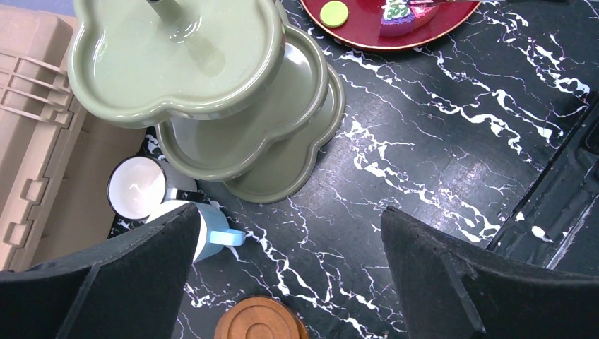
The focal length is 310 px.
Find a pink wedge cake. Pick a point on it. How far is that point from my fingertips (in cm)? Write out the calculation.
Where the fingertips would meet: pixel (289, 208), depth ~ 14.9 cm
Pink wedge cake: pixel (404, 18), depth ~ 43.7 cm
Forward = object depth - fingertip depth = 43.7 - 14.9 = 28.8 cm
Right of the fingertips ~ 16.2 cm
Down from the fingertips ~ -24.1 cm
Total distance = sqrt(forward**2 + right**2 + down**2) = sqrt(28.8**2 + 16.2**2 + (-24.1)**2) = 40.9 cm
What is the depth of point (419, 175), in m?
0.44
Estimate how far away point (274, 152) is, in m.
0.48
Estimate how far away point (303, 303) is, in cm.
44.1
